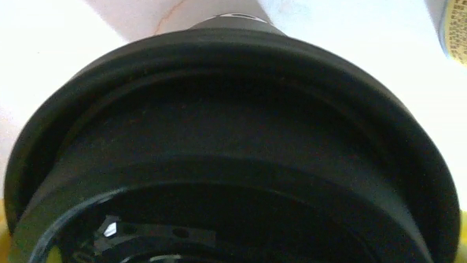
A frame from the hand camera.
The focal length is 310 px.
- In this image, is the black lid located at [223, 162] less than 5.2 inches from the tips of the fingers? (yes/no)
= Yes.
